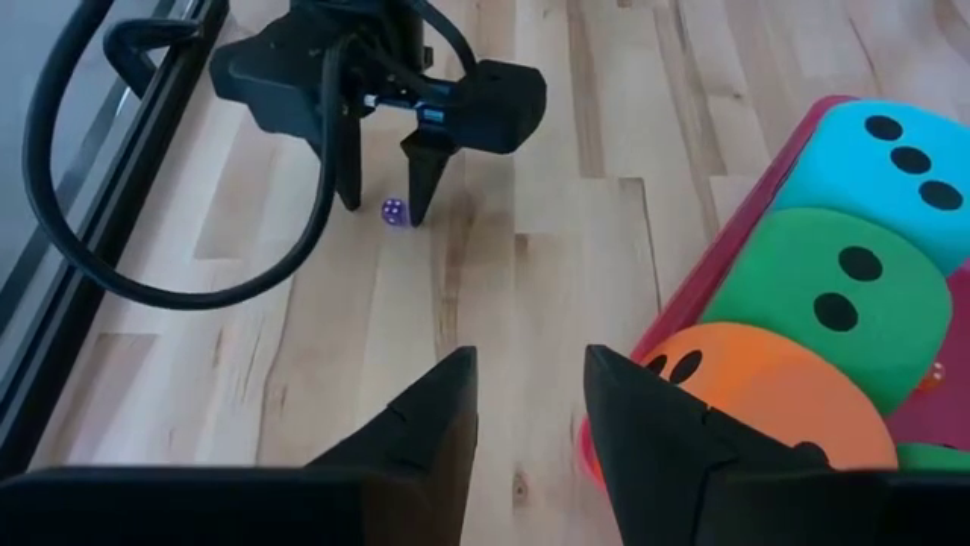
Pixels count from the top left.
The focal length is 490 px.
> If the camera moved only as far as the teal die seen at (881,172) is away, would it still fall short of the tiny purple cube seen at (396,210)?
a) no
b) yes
b)
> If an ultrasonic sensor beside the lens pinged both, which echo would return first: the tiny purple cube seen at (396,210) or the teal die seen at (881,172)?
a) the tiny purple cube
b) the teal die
b)
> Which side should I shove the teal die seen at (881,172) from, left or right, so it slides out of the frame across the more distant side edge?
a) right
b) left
a)
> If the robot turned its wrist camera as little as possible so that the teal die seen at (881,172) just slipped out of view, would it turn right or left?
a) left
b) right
a)
